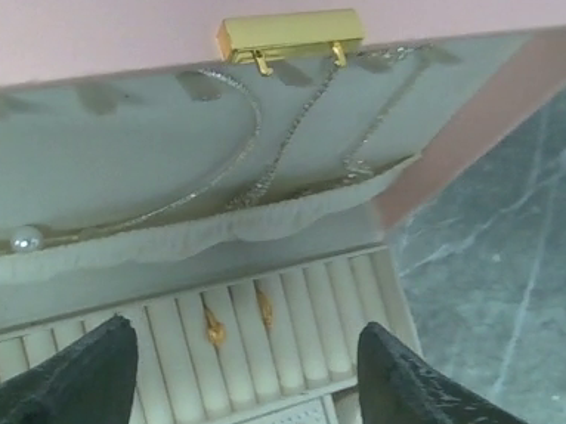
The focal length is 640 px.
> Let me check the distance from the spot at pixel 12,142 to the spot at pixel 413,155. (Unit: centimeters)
Approx. 18.7 centimeters.
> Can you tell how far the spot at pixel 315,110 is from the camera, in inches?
Approx. 8.5 inches.
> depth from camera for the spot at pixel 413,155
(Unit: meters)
Approx. 0.296 meters.
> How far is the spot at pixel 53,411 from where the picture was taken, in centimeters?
Approx. 8.7 centimeters.
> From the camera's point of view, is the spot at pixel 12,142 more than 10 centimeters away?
Yes.
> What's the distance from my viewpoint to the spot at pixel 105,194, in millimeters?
Approx. 210 millimeters.
